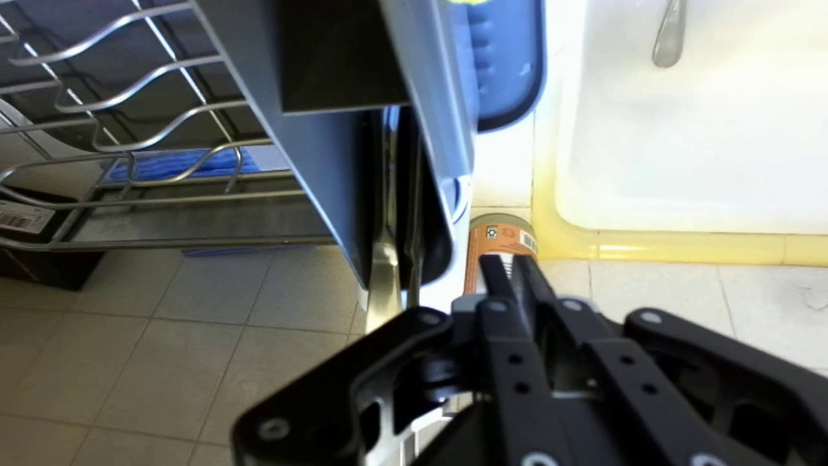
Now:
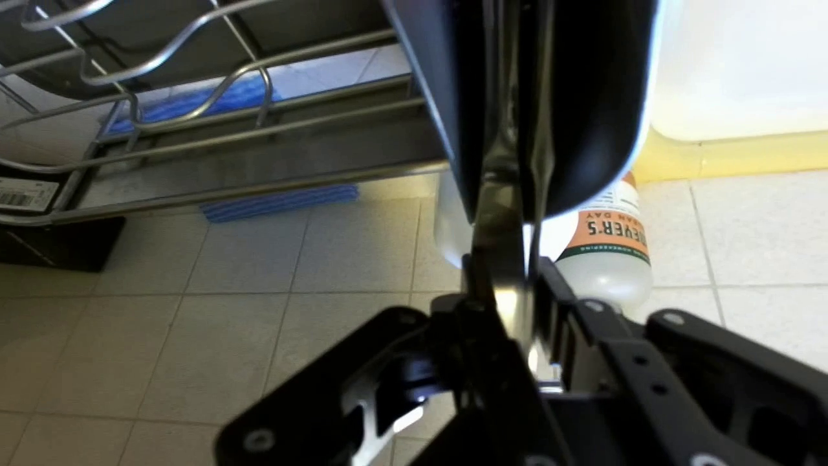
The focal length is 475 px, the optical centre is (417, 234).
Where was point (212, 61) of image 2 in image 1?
[197, 136]
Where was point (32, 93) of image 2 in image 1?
[47, 142]
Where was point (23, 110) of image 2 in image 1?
[38, 155]
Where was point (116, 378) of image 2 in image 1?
[79, 388]
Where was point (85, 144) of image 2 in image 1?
[86, 187]
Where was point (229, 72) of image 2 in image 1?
[209, 146]
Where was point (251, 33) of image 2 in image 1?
[231, 120]
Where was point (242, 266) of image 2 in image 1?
[207, 298]
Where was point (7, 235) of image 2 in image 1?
[1, 252]
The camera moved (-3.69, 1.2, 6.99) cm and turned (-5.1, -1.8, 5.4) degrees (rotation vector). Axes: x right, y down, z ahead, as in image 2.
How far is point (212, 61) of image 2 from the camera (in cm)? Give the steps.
Same point in image 1: (197, 136)
Lens distortion: small
Corrected for the turn = (197, 136) rotated by (5.1, 1.8, -5.4) degrees = (200, 114)
Disparity in y = 114 − 61 = 53 px
Pixels from centre = 114 − 234 = -120 px
Depth = (focal length × move down − pixels from centre × move ahead) ÷ disparity = (475 × 1.2 − (-120) × 6.99) ÷ 53 = (570 − (-838.8)) ÷ 53 = 1408.8 ÷ 53 = 26.6 cm
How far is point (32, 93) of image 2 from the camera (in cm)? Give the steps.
Same point in image 1: (47, 142)
Lens distortion: small
Corrected for the turn = (47, 142) rotated by (5.1, 1.8, -5.4) degrees = (55, 135)
Disparity in y = 135 − 93 = 42 px
Pixels from centre = 135 − 234 = -99 px
Depth = (focal length × move down − pixels from centre × move ahead) ÷ disparity = (475 × 1.2 − (-99) × 6.99) ÷ 42 = (570 − (-692.01)) ÷ 42 = 1262.01 ÷ 42 = 30.0 cm
